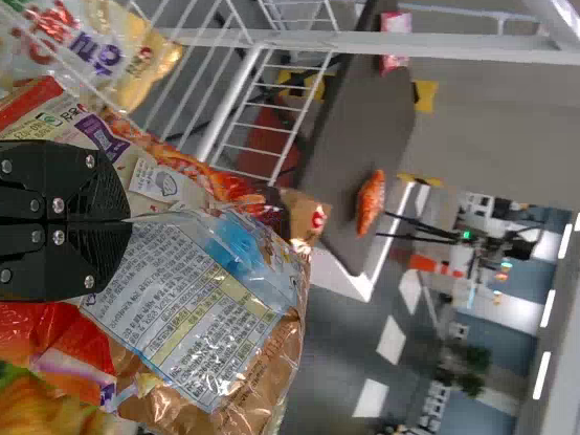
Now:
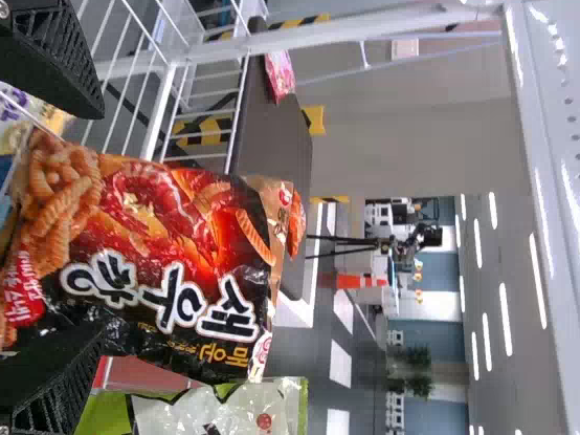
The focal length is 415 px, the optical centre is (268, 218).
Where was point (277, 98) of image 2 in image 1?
[385, 70]
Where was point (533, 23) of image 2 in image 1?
out of view
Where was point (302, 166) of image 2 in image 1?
[396, 143]
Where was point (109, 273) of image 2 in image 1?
hidden
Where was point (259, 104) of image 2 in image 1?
[362, 76]
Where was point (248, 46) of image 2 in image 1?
[333, 43]
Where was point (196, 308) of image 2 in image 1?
hidden
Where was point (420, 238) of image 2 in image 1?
[507, 245]
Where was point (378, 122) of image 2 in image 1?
[495, 112]
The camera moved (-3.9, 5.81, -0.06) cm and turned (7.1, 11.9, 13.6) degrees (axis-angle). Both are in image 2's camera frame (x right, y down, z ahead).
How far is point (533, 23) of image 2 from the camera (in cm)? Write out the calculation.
In image 1: out of view, so can't triangulate
Depth by eye ≈ 33.6 cm
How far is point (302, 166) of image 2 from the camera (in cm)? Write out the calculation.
In image 1: (396, 143)
Lens distortion: small
Corrected for the turn = (396, 143) rotated by (-7.1, -11.9, -13.6) degrees = (291, 180)
Shift in y = 180 - 166 = 14 px
Pixels from centre = 180 - 218 = -38 px
Depth = (focal length * move down - pixels from centre * move ahead) / shift = (415 * 5.81 - (-38) * (-0.06)) / 14 = (2411.15 - 2.28) / 14 = 2408.87 / 14 = 172.1 cm
